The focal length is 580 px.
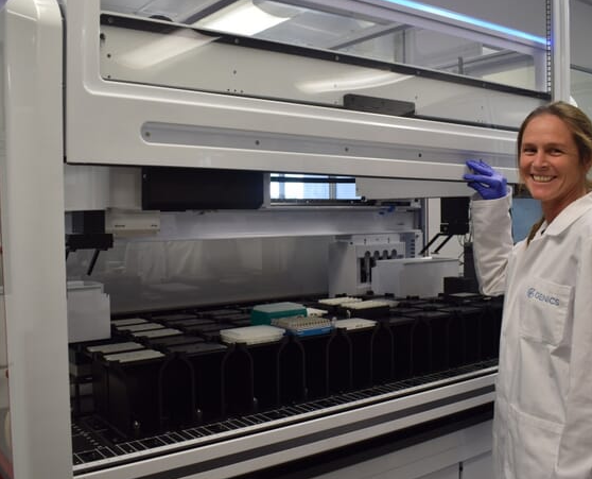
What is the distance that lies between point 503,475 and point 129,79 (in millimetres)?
1371

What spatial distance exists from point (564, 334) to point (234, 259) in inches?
58.4

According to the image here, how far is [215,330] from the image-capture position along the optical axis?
1.64 meters

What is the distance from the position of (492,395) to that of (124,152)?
4.50ft

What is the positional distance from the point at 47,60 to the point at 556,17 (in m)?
1.81

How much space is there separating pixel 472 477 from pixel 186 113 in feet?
4.81

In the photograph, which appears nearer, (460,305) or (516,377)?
(516,377)

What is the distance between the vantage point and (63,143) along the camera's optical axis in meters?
1.05

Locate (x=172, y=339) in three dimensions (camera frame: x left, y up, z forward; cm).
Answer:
(32, -26, 151)

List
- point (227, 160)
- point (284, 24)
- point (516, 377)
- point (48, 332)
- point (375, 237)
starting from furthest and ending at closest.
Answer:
point (375, 237) > point (284, 24) > point (516, 377) > point (227, 160) > point (48, 332)

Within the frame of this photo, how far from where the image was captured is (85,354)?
1467 millimetres

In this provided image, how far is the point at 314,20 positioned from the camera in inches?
78.5

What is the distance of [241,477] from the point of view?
1312 millimetres

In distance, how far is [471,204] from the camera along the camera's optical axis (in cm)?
190

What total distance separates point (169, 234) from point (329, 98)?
74 centimetres

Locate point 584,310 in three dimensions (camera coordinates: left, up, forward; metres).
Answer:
(-0.66, -0.16, 1.33)

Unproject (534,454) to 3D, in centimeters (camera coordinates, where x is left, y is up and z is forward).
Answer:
(-59, -53, 142)

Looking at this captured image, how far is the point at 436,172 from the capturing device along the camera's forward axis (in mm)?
1728

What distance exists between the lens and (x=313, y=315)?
1796 mm

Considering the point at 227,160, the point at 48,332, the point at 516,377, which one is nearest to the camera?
the point at 48,332

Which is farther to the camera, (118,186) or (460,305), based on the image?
(460,305)

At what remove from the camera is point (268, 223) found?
2265 mm

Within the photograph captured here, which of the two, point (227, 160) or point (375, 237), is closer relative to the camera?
point (227, 160)
